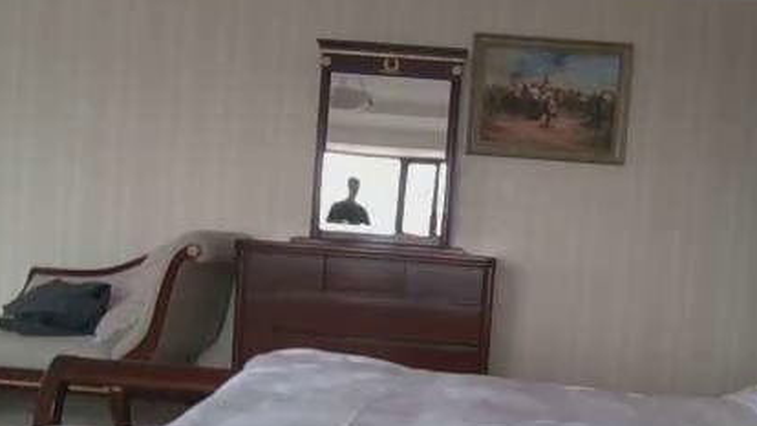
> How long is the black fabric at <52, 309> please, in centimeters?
45
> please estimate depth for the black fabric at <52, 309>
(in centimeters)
315
